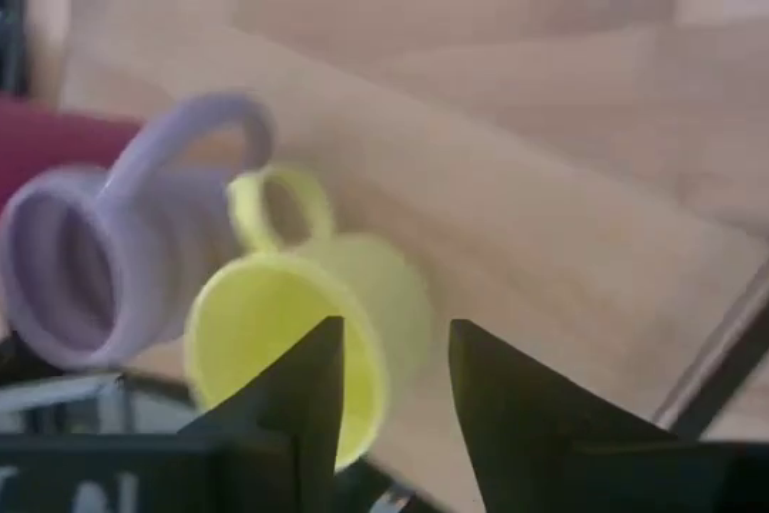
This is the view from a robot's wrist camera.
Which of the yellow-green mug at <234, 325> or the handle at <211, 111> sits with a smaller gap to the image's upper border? The handle.
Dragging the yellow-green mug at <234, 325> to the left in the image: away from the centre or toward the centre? Away from the centre.
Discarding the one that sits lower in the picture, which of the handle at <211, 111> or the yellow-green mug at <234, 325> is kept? The handle.
